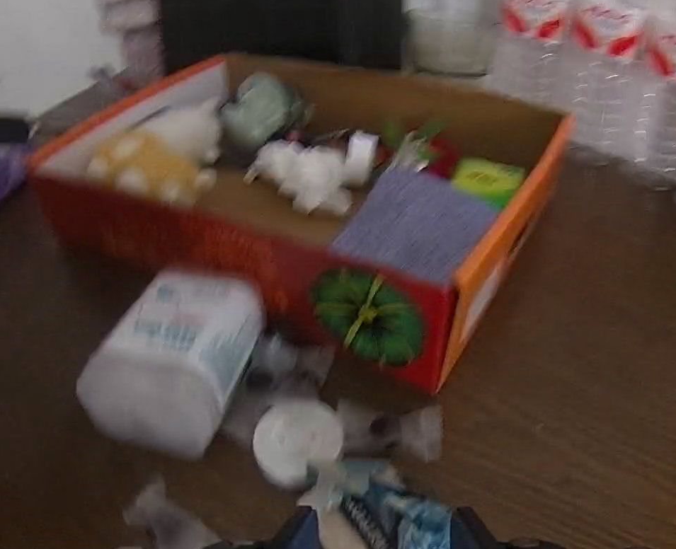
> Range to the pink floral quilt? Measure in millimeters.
not in the image
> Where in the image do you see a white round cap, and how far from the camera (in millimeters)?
(299, 436), 221 mm
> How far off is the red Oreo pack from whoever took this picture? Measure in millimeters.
can't see any red Oreo pack
